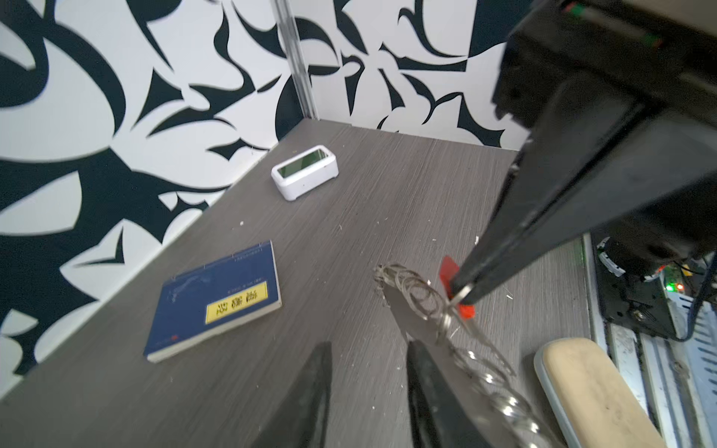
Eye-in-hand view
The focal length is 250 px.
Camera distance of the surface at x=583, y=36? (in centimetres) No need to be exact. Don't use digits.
eight centimetres
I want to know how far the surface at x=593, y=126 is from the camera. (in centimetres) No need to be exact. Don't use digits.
eight centimetres
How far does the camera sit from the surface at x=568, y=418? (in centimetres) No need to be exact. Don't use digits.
twenty-five centimetres
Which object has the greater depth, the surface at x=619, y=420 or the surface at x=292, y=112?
the surface at x=292, y=112
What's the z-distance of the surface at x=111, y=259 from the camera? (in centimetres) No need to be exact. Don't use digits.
forty-five centimetres
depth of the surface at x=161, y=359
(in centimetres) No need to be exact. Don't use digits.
thirty-five centimetres
